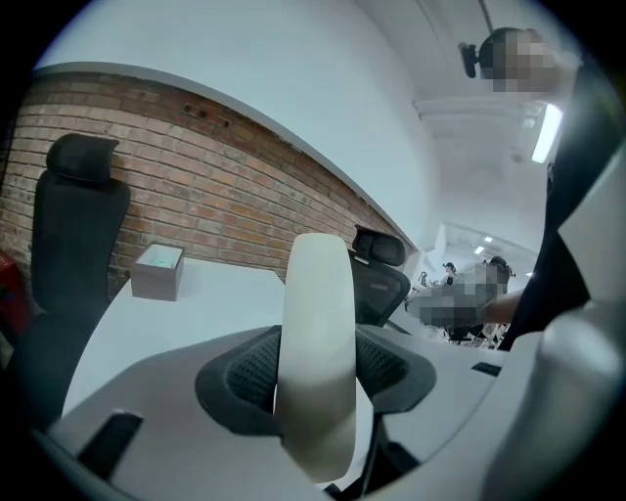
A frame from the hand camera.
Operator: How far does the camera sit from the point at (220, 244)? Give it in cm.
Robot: The camera is 65.7 cm from the point at (220, 244).
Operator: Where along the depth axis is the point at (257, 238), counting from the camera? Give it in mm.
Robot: That's 768 mm.
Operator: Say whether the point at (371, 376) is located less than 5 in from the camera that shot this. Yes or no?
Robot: Yes.
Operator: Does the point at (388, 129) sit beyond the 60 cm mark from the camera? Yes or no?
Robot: Yes.
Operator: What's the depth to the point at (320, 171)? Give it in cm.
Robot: Roughly 86.0 cm.
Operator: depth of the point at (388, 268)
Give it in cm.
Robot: About 67.8 cm from the camera.
